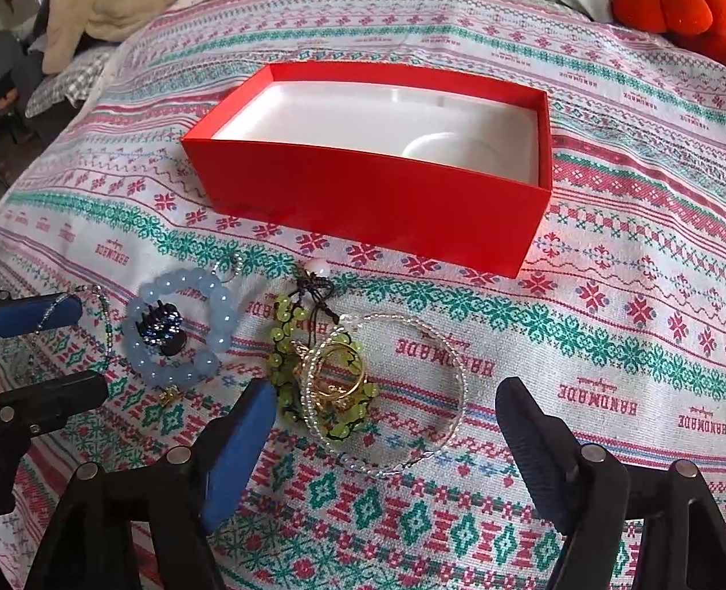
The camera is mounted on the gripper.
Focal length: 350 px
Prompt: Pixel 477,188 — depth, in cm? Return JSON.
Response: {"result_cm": 12.2}

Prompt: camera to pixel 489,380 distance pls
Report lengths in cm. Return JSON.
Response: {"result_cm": 12.9}

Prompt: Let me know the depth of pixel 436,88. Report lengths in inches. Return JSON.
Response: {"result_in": 6.9}

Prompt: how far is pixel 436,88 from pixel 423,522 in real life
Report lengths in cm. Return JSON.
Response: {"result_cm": 21.3}

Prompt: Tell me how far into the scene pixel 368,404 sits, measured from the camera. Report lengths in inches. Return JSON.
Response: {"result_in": 5.2}

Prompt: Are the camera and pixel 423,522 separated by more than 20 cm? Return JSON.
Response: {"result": false}

